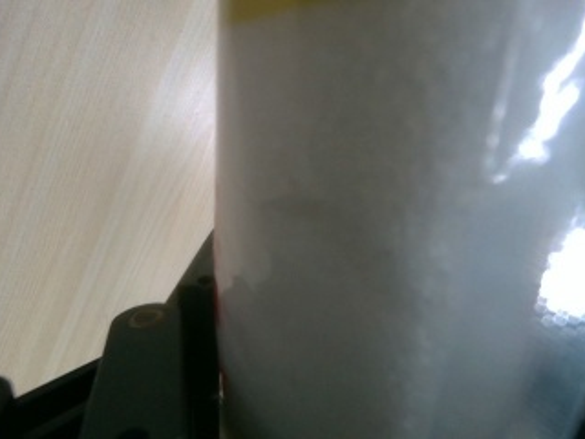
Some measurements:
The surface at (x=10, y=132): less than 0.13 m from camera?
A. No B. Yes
A
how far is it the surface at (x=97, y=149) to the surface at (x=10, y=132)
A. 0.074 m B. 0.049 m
B
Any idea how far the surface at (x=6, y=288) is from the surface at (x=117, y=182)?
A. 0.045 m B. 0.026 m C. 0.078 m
C
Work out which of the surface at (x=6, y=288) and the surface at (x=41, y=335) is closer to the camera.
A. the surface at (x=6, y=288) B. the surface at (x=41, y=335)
A
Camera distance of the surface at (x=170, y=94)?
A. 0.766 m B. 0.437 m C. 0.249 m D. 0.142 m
C
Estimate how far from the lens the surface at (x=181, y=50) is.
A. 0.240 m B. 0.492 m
A
